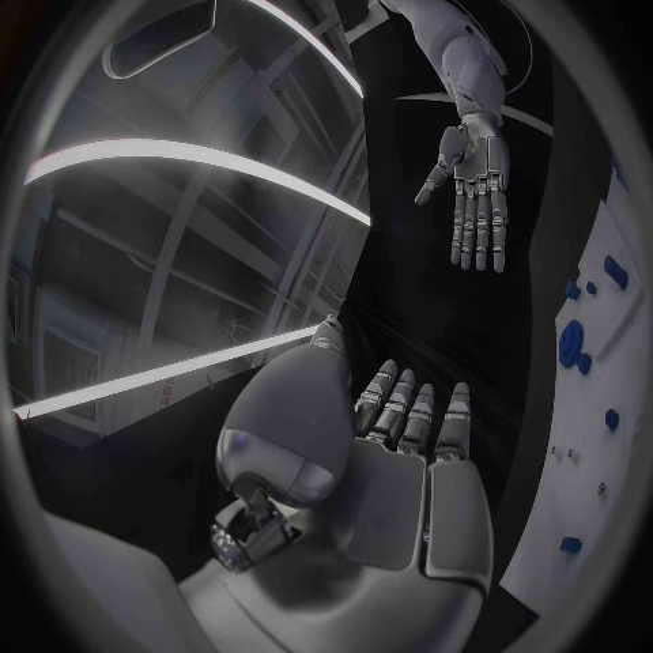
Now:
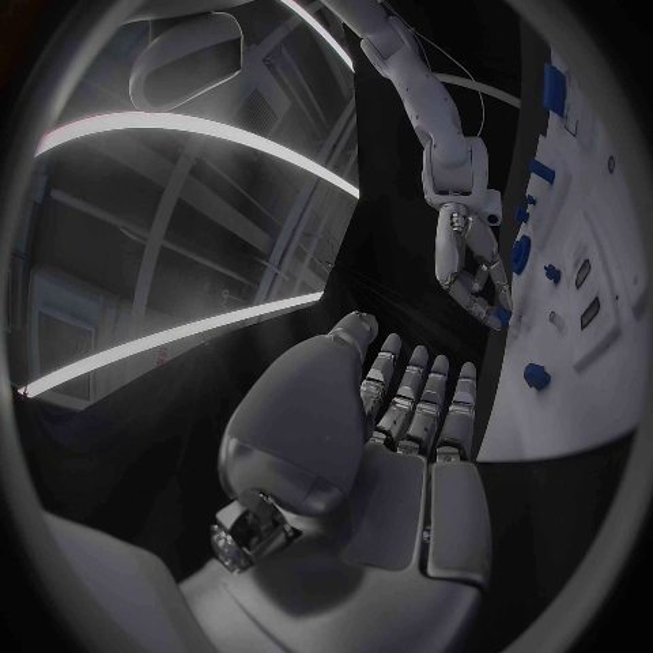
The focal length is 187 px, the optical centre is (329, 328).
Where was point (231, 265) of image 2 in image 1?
[240, 294]
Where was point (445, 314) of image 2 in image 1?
[461, 352]
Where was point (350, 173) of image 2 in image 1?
[359, 199]
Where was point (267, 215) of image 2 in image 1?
[276, 244]
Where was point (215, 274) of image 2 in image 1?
[224, 303]
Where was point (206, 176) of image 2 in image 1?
[214, 204]
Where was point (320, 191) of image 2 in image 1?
[329, 218]
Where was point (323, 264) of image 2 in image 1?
[333, 291]
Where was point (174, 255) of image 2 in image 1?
[182, 283]
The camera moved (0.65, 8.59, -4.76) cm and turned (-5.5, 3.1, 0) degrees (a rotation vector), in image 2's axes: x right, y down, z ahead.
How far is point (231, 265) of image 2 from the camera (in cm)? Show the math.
In image 1: (240, 294)
Lens distortion: too large to triangulate
Estimated depth ≈ 200.3 cm
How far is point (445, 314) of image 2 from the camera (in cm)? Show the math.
In image 1: (461, 352)
Lens distortion: too large to triangulate
Estimated depth ≈ 101.9 cm
